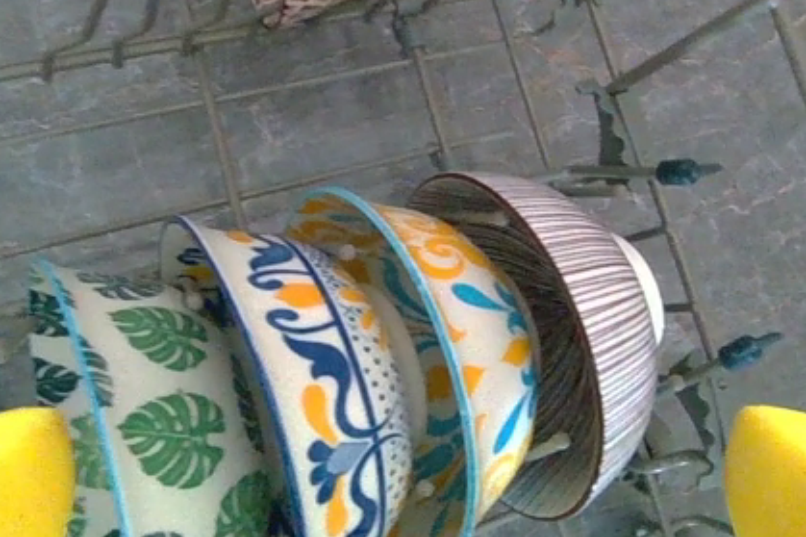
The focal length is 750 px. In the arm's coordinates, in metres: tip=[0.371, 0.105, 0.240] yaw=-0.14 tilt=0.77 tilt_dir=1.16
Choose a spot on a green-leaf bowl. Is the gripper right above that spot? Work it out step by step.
Green-leaf bowl: pixel (141, 457)
Spot straight below the gripper: (312, 415)
Gap right in the picture: about -0.037 m
Gap up in the picture: about -0.009 m
Picture right, in the arm's axes = (cos(yaw), sin(yaw)) = (cos(-0.14), sin(-0.14)) = (0.990, -0.140)
Picture up, in the arm's axes = (-sin(yaw), cos(yaw)) = (0.140, 0.990)
Move = gap right * picture right + gap up * picture up = -0.037 * (0.990, -0.140) + (-0.009) * (0.140, 0.990) = (-0.038, -0.004) m
New position = tip + move = (0.371, 0.105) + (-0.038, -0.004) = (0.333, 0.101) m
Length of the move = sqrt((-0.038)^2 + (-0.004)^2) = 0.038 m
Lined up (within 0.02 m)? 0.038 >= 0.02, so no
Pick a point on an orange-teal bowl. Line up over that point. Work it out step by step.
Orange-teal bowl: pixel (458, 351)
Spot straight below the gripper: (312, 415)
Gap right in the picture: about 0.038 m
Gap up in the picture: about 0.014 m
Picture right, in the arm's axes = (cos(yaw), sin(yaw)) = (cos(-0.14), sin(-0.14)) = (0.990, -0.140)
Picture up, in the arm's axes = (-sin(yaw), cos(yaw)) = (0.140, 0.990)
Move = gap right * picture right + gap up * picture up = 0.038 * (0.990, -0.140) + 0.014 * (0.140, 0.990) = (0.040, 0.009) m
New position = tip + move = (0.371, 0.105) + (0.040, 0.009) = (0.411, 0.114) m
Length of the move = sqrt(0.040^2 + 0.009^2) = 0.041 m
Already lined up (within 0.02 m)? 0.041 >= 0.02, so no
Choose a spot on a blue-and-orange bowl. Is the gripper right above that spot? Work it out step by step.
Blue-and-orange bowl: pixel (314, 380)
Spot straight below the gripper: (312, 415)
Gap right in the picture: about 0.001 m
Gap up in the picture: about 0.007 m
Picture right, in the arm's axes = (cos(yaw), sin(yaw)) = (cos(-0.14), sin(-0.14)) = (0.990, -0.140)
Picture up, in the arm's axes = (-sin(yaw), cos(yaw)) = (0.140, 0.990)
Move = gap right * picture right + gap up * picture up = 0.001 * (0.990, -0.140) + 0.007 * (0.140, 0.990) = (0.002, 0.007) m
New position = tip + move = (0.371, 0.105) + (0.002, 0.007) = (0.373, 0.112) m
Length of the move = sqrt(0.002^2 + 0.007^2) = 0.007 m
Lined up (within 0.02 m)? 0.007 < 0.02, so yes
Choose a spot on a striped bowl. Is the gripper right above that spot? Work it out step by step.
Striped bowl: pixel (593, 312)
Spot straight below the gripper: (312, 415)
Gap right in the picture: about 0.074 m
Gap up in the picture: about 0.025 m
Picture right, in the arm's axes = (cos(yaw), sin(yaw)) = (cos(-0.14), sin(-0.14)) = (0.990, -0.140)
Picture up, in the arm's axes = (-sin(yaw), cos(yaw)) = (0.140, 0.990)
Move = gap right * picture right + gap up * picture up = 0.074 * (0.990, -0.140) + 0.025 * (0.140, 0.990) = (0.077, 0.014) m
New position = tip + move = (0.371, 0.105) + (0.077, 0.014) = (0.448, 0.119) m
Length of the move = sqrt(0.077^2 + 0.014^2) = 0.078 m
Lined up (within 0.02 m)? 0.078 >= 0.02, so no
